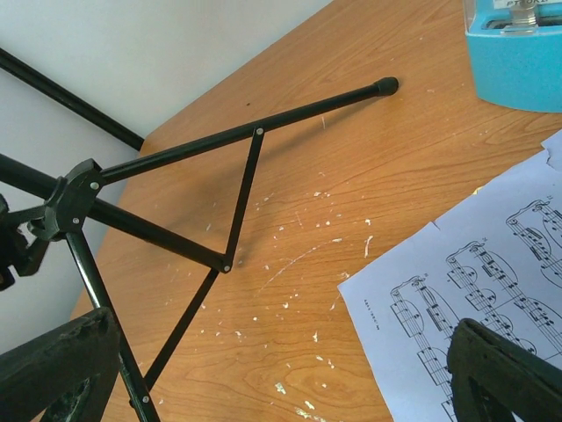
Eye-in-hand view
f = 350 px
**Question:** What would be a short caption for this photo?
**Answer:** Black stand and sheet music on wood

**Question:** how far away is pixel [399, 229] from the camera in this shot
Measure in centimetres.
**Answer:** 28.8 cm

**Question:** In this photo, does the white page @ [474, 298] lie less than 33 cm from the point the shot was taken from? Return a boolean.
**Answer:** True

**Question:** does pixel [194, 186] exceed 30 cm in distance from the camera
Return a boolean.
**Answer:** True

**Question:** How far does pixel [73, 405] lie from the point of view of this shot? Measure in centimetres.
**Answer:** 8.0 cm

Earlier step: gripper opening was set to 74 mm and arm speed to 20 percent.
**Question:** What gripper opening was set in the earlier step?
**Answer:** 74 mm

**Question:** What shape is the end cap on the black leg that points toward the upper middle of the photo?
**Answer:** Rounded, like a short cylinder

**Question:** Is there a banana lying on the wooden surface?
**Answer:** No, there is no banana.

